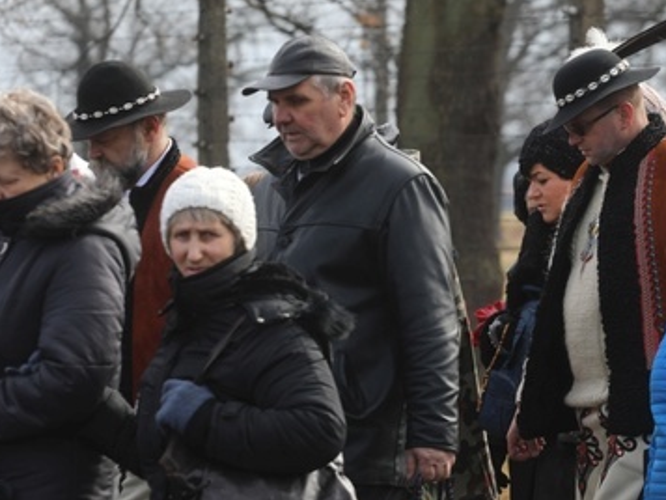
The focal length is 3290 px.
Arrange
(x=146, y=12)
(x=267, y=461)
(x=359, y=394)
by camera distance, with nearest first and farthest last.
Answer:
(x=267, y=461)
(x=359, y=394)
(x=146, y=12)

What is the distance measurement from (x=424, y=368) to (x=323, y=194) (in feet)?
2.12

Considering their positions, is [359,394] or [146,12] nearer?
[359,394]

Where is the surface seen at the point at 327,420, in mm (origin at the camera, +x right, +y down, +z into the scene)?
(-13, 404, 7781)

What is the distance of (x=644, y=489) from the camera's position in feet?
28.0

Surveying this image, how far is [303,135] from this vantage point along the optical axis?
30.5 ft

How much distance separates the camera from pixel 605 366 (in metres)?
9.28

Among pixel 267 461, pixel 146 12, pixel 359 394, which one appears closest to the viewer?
pixel 267 461

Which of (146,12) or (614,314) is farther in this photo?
(146,12)

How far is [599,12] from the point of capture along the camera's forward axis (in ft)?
49.9

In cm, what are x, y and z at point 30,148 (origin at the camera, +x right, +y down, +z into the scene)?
(-83, -28, 900)

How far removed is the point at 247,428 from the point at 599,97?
184 centimetres

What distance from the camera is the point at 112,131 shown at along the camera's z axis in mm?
10633

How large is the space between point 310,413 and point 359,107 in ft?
6.36

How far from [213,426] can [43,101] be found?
67.8 inches

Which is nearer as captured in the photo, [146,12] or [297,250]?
[297,250]

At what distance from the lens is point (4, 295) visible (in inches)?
343

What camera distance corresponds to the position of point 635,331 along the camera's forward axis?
353 inches

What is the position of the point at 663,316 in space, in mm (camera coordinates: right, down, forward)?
(898, 180, 8922)

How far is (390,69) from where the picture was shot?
1236 inches

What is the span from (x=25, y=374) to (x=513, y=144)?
39.0 metres

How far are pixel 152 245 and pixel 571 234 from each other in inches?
55.2

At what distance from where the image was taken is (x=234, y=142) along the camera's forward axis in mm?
18075
